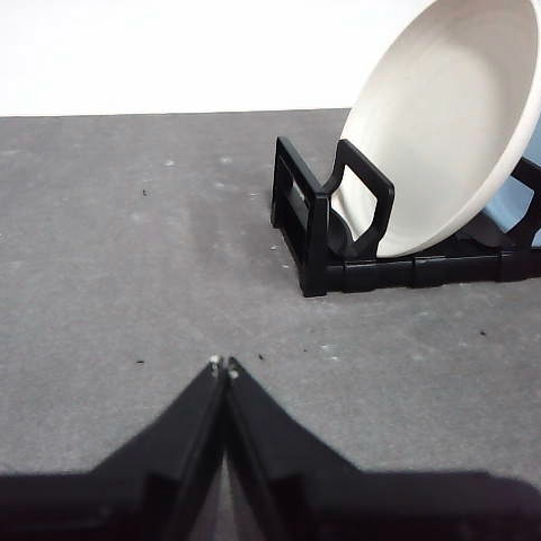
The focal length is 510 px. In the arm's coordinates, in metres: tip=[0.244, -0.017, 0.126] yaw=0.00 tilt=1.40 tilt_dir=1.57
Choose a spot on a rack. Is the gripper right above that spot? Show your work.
Rack: at (334, 262)
Going straight down, the gripper lands: below the picture
Offset right in the picture ≈ 0.079 m
Offset up in the picture ≈ 0.229 m
Picture right, in the arm's axes = (cos(yaw), sin(yaw)) = (cos(0.00), sin(0.00)) = (1.000, 0.000)
Picture up, in the arm's axes = (-sin(yaw), cos(yaw)) = (0.000, 1.000)
Move = offset right × picture right + offset up × picture up = 0.079 × (1.000, 0.000) + 0.229 × (0.000, 1.000) = (0.079, 0.229) m
New position = tip + move = (0.244, -0.017) + (0.079, 0.229) = (0.323, 0.212) m
Length of the move = √(0.079² + 0.229²) = 0.242 m
Lined up (within 0.02 m)? 0.242 ≥ 0.02, so no
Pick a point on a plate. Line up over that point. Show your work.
Plate: at (444, 115)
Going straight down, the gripper lands: below the picture
Offset right in the picture ≈ 0.160 m
Offset up in the picture ≈ 0.289 m
Picture right, in the arm's axes = (cos(yaw), sin(yaw)) = (cos(0.00), sin(0.00)) = (1.000, 0.000)
Picture up, in the arm's axes = (-sin(yaw), cos(yaw)) = (0.000, 1.000)
Move = offset right × picture right + offset up × picture up = 0.160 × (1.000, 0.000) + 0.289 × (0.000, 1.000) = (0.160, 0.289) m
New position = tip + move = (0.244, -0.017) + (0.160, 0.289) = (0.404, 0.272) m
Length of the move = √(0.160² + 0.289²) = 0.330 m
Lined up already (within 0.02 m)? 0.330 ≥ 0.02, so no
